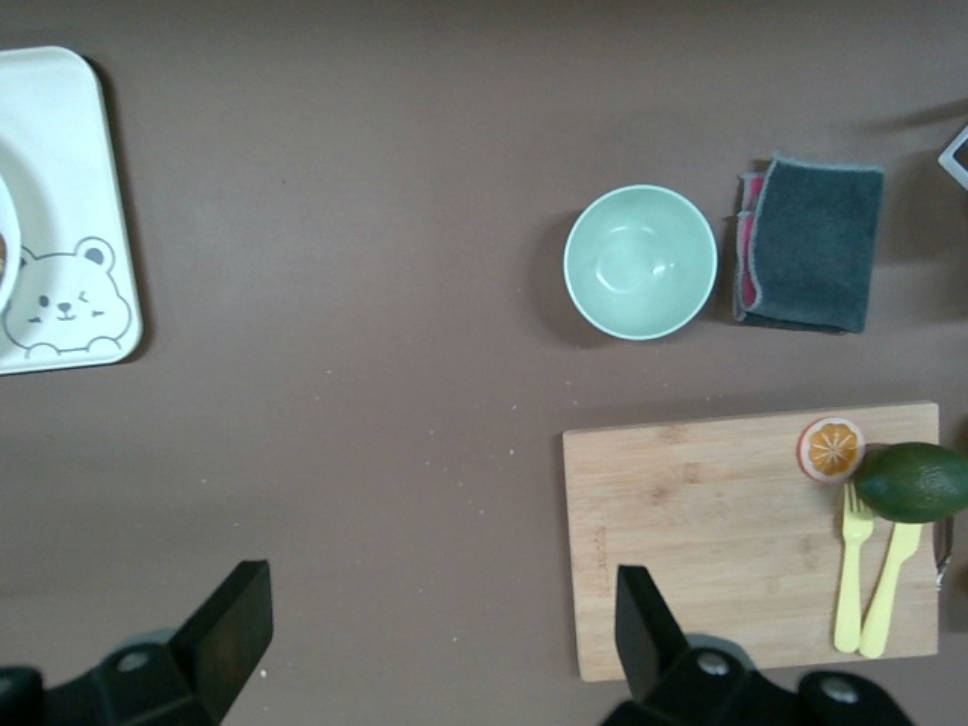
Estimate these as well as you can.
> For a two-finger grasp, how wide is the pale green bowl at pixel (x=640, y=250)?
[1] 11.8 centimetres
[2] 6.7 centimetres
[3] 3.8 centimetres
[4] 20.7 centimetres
[1]
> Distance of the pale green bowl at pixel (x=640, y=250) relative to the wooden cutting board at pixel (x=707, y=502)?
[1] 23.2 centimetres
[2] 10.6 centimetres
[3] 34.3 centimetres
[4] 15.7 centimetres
[1]
